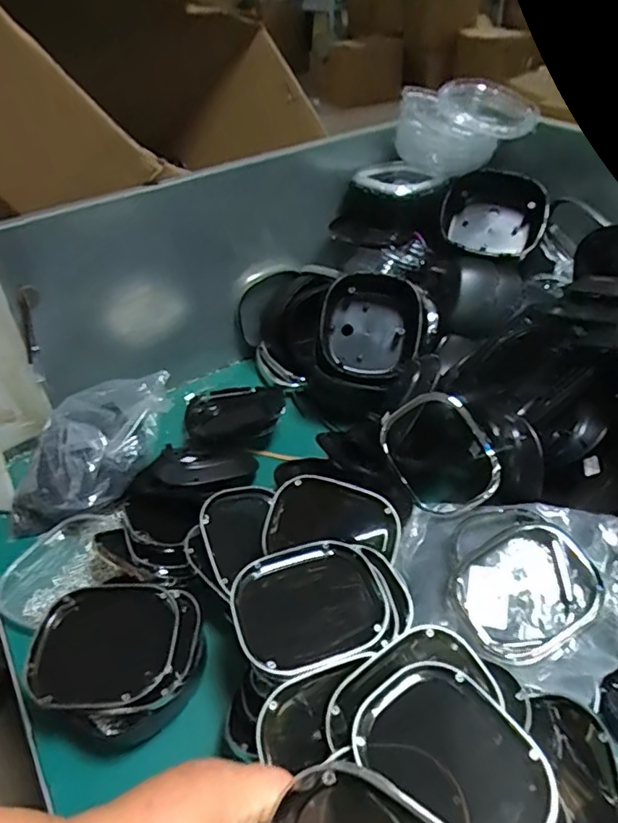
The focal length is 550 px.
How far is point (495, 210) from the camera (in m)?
0.785
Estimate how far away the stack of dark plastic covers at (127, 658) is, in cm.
54.4
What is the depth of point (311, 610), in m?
0.511
